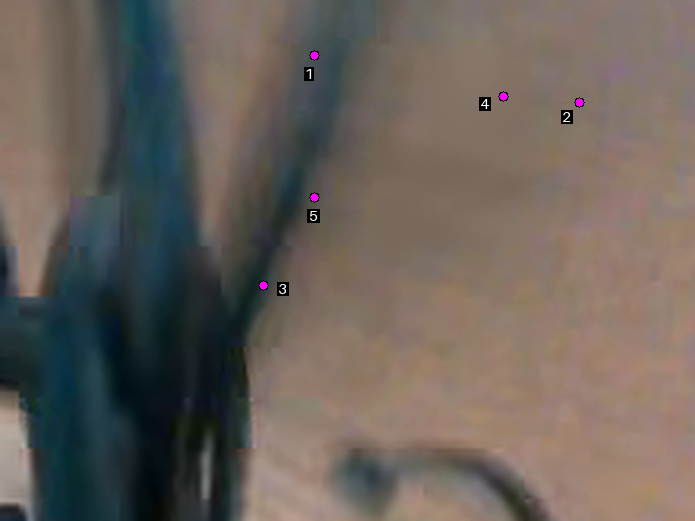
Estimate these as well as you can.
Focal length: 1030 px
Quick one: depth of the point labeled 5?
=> Around 44.6 centimetres.
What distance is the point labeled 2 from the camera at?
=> 40.8 centimetres, roughly.
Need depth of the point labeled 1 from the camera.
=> It's 47.1 centimetres away.
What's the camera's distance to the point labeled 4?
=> 42.3 centimetres or so.
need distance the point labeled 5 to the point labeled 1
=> Looks like 7.1 centimetres.
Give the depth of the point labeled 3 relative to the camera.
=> About 44.1 centimetres.
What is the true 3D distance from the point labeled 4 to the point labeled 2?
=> That's roughly 2.9 centimetres.
